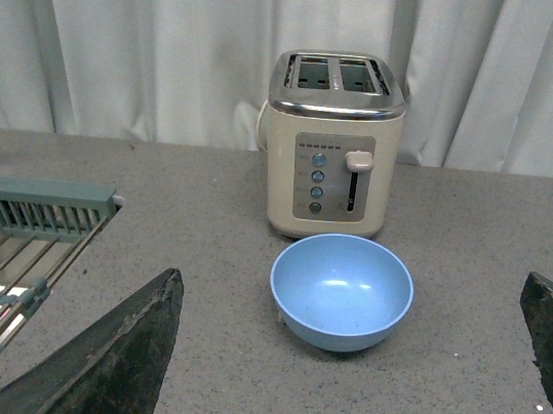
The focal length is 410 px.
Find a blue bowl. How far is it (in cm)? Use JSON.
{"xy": [342, 287], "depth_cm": 44.8}
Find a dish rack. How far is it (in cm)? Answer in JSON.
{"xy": [40, 222], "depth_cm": 61.0}
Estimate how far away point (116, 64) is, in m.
0.675
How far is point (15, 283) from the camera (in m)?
0.491
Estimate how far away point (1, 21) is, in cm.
64.5
